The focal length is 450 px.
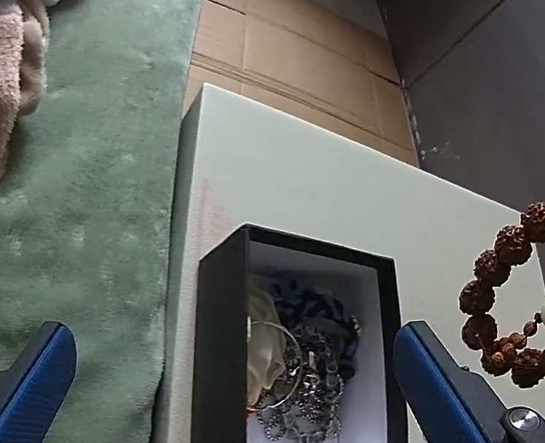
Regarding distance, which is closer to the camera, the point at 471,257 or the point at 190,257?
the point at 190,257

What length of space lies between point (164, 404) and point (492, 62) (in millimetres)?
1136

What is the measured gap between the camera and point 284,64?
1100 mm

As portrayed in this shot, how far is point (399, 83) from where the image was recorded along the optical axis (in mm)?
1352

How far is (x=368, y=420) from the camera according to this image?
24.1 centimetres

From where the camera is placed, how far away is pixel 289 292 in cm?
26.4

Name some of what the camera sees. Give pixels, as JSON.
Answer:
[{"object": "beaded bracelet", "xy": [543, 297]}]

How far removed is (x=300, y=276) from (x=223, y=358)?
3.21 inches

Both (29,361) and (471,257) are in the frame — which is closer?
(29,361)

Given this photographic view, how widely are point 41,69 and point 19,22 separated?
3.3 cm

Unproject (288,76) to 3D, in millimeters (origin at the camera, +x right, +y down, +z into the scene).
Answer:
(44, -362, 1086)

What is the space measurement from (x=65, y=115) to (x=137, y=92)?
0.057 m

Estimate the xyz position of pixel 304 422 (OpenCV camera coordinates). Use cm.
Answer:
(2.1, 11.9, 24.7)

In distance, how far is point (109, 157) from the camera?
0.257 meters

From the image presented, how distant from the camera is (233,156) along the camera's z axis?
12.13 inches

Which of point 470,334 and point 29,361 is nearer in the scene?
point 29,361

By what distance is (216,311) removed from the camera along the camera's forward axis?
22.2 centimetres

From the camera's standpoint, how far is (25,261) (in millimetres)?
205
